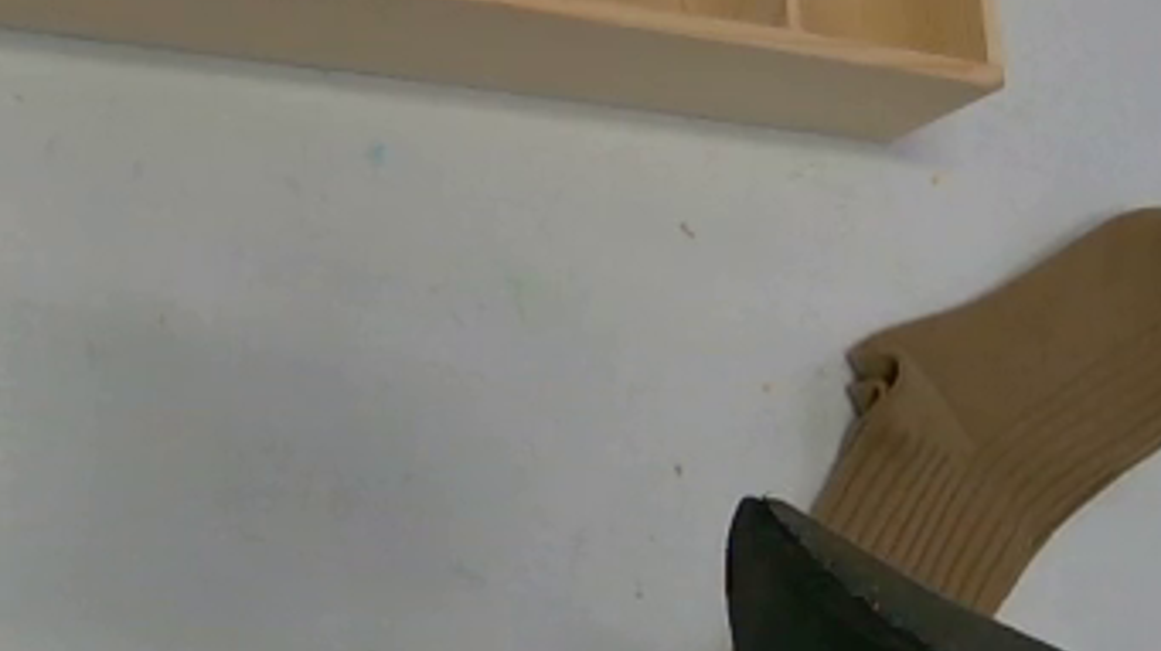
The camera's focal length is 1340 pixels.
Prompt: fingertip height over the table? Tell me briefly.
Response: I'd estimate 199 mm.

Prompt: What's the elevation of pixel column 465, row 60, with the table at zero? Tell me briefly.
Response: It's 17 mm up.

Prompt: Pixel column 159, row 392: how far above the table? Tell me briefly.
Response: Its height is 0 mm.

